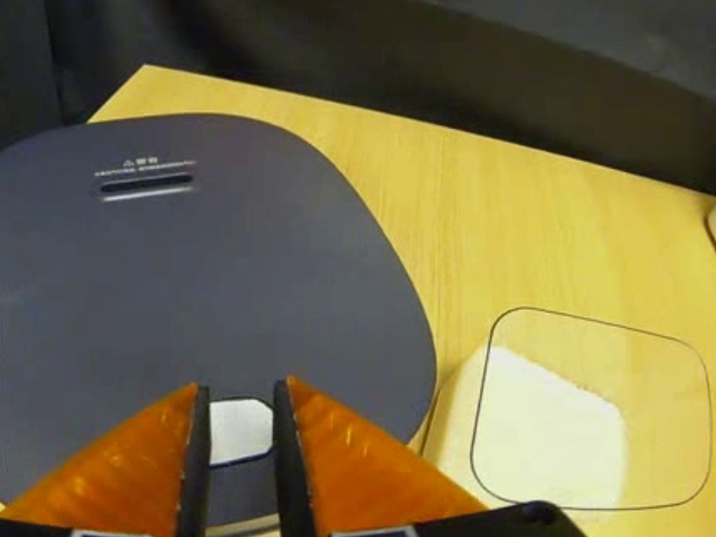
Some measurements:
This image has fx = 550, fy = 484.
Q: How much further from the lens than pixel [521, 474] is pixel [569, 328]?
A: 119 millimeters
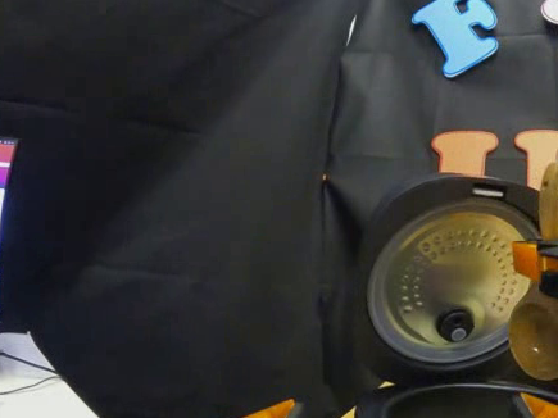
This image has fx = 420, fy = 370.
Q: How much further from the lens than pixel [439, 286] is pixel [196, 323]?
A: 505 millimeters
